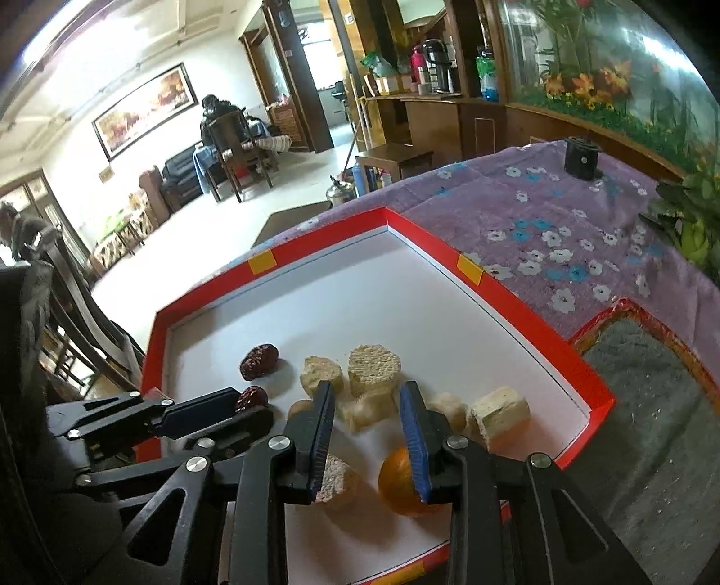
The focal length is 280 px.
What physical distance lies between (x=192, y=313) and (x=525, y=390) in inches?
11.17

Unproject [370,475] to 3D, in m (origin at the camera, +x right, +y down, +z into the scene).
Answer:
(0.004, 0.078, 0.123)

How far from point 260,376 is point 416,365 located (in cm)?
10.1

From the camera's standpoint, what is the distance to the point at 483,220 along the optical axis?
0.857 ft

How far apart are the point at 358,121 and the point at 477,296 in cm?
212.3

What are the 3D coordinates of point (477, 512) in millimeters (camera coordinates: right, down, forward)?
(26, 44, 49)

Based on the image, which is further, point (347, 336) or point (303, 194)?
point (303, 194)

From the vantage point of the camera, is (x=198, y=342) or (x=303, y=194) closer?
(x=198, y=342)

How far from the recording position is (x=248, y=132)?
217.0 cm

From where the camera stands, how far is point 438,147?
1.294 meters

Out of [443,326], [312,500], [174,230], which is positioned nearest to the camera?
[312,500]

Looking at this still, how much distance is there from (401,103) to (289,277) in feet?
6.868

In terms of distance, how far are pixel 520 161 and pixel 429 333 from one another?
1.214ft

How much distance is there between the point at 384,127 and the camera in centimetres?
168.2

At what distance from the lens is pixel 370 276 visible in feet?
0.748

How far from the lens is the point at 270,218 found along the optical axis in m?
0.977

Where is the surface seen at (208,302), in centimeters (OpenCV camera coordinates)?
(-15.0, -1.7, 23.9)

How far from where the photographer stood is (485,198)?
28.8cm

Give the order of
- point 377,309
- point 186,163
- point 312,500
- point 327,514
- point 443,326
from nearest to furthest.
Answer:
point 312,500
point 327,514
point 443,326
point 377,309
point 186,163

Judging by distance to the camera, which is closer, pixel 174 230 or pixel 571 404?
pixel 571 404

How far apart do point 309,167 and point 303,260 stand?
3.034 m

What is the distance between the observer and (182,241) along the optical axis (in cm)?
235.4

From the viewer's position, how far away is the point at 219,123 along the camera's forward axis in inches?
73.05
